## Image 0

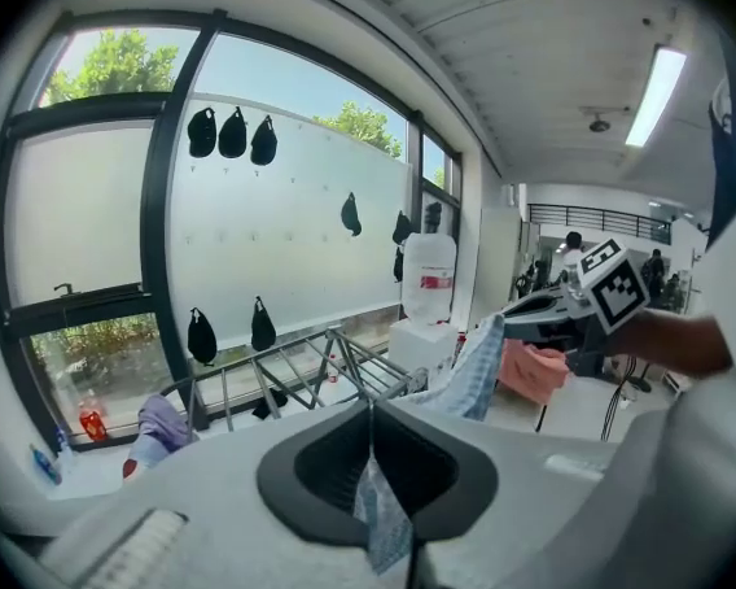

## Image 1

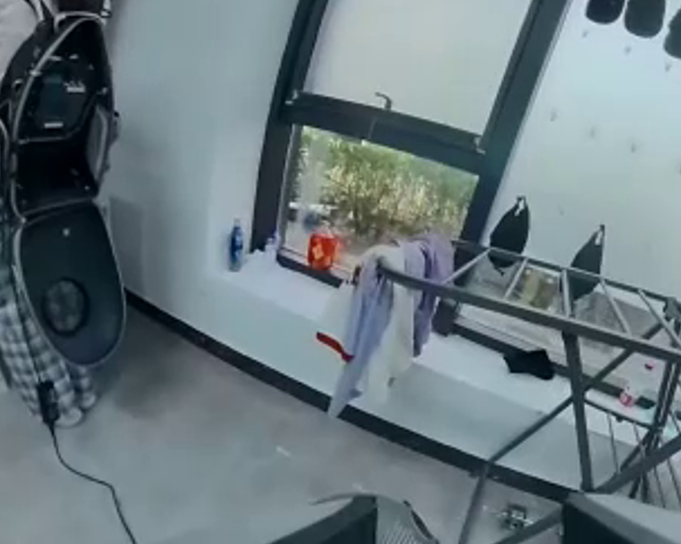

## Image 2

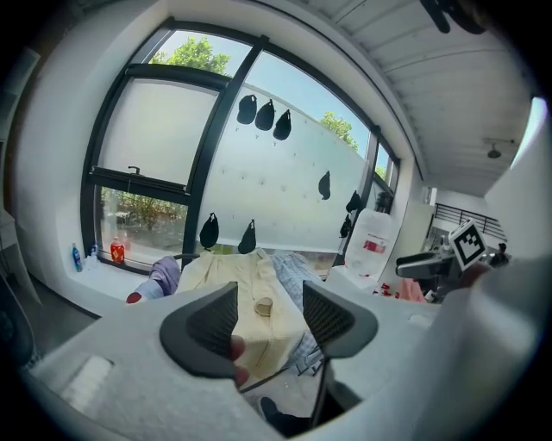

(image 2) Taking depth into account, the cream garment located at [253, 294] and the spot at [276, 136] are 104cm apart.
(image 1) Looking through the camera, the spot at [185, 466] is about 104cm away.
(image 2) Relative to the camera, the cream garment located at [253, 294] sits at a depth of 43cm.
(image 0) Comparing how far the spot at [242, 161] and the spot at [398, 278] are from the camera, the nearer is the spot at [242, 161].
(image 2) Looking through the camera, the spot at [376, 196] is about 154cm away.
